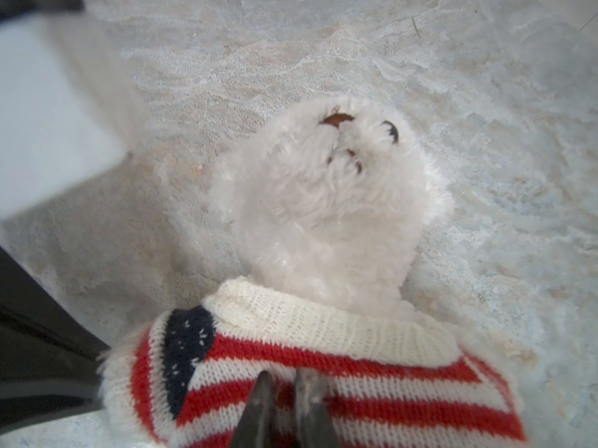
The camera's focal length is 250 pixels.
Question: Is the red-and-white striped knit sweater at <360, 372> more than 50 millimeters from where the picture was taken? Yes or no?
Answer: Yes.

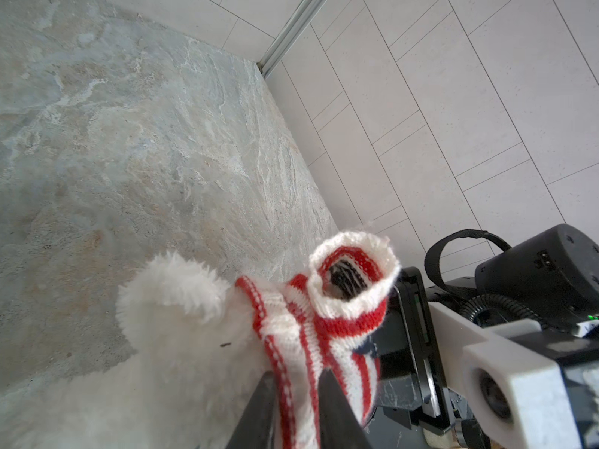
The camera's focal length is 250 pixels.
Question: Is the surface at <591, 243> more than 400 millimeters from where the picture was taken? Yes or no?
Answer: No.

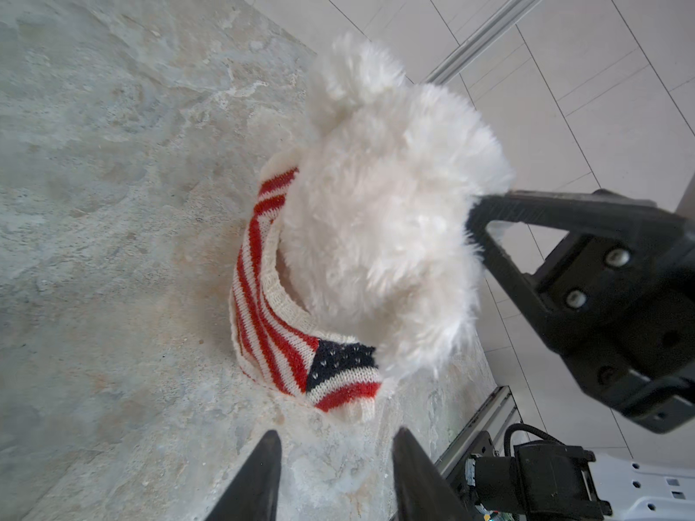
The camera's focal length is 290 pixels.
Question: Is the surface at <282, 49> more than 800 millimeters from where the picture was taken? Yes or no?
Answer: No.

